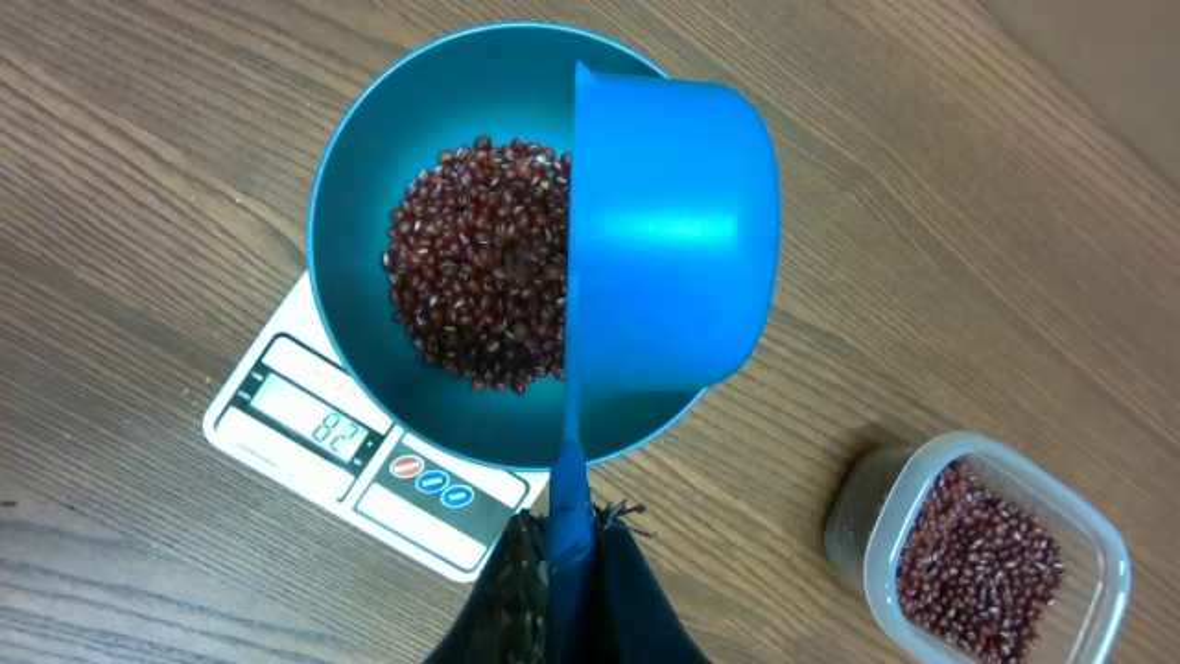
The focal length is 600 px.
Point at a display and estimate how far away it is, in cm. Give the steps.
Pixel: (281, 399)
Edge pixels: (260, 388), (359, 446)
Span in pixels = √((359 - 260)² + (446 - 388)²) = 115 px
Real span ≈ 5.2 cm
Distance from the camera = focal length × real span / span in pixels = 600 × 5.2 / 115 = 27.1 cm
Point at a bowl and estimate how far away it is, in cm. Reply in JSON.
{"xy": [485, 82], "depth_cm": 24.3}
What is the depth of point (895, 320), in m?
0.38
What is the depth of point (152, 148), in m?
0.28
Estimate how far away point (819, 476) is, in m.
0.37
